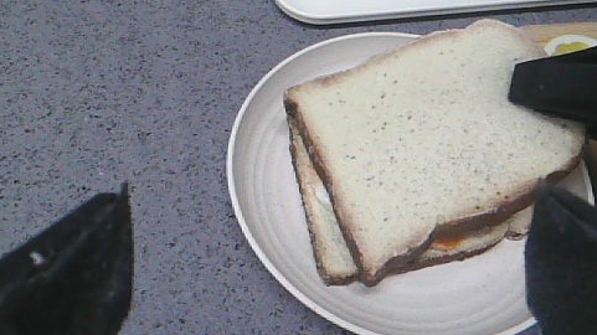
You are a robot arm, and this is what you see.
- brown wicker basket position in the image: Not in frame.
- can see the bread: Yes.
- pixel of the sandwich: x=320, y=232
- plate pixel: x=291, y=276
